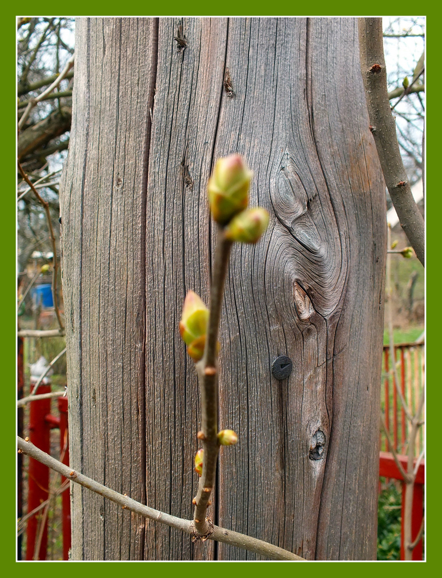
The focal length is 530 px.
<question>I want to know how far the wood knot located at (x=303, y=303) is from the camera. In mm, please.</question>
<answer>Looks like 290 millimeters.</answer>
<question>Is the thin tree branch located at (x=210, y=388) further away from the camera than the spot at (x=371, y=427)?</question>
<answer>no</answer>
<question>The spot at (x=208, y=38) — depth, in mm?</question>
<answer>Around 292 millimeters.</answer>
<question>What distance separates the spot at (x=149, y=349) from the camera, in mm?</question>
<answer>I'd estimate 295 millimeters.</answer>
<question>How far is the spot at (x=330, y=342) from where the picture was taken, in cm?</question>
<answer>Maybe 30.1 centimeters.</answer>
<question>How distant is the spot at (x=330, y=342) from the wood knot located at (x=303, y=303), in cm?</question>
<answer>Roughly 3.0 centimeters.</answer>
